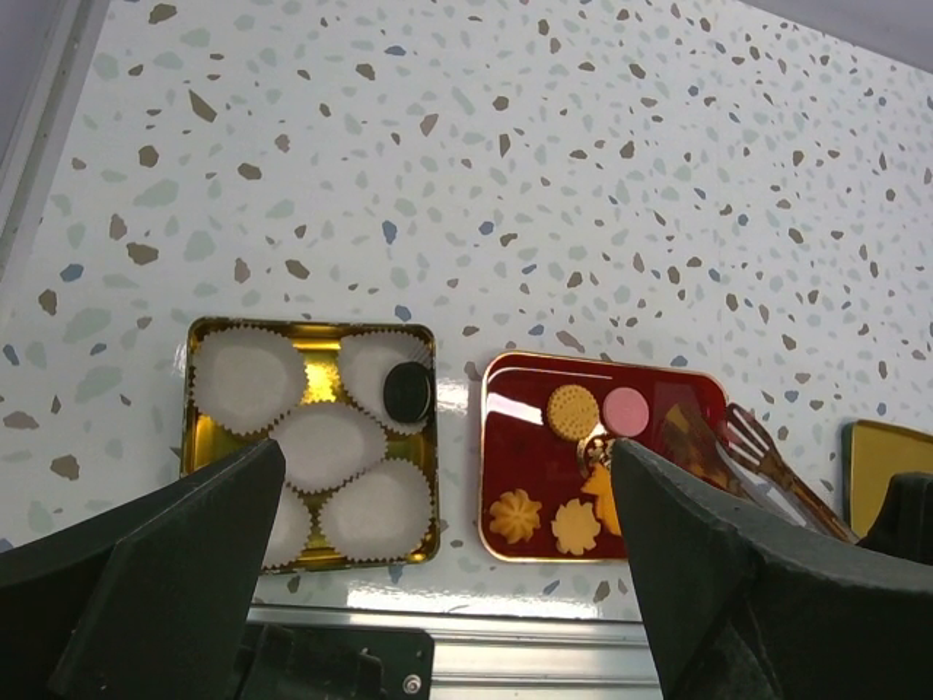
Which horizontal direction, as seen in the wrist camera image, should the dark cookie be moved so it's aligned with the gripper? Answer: right
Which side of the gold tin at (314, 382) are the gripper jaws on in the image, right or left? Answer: right
